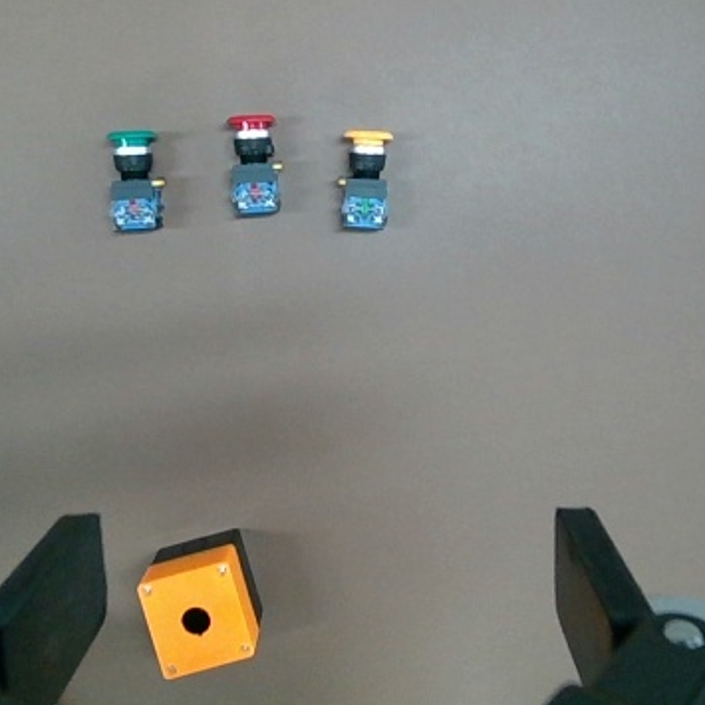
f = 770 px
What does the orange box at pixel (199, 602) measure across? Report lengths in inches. 3.3
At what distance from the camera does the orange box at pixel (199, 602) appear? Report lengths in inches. 22.9
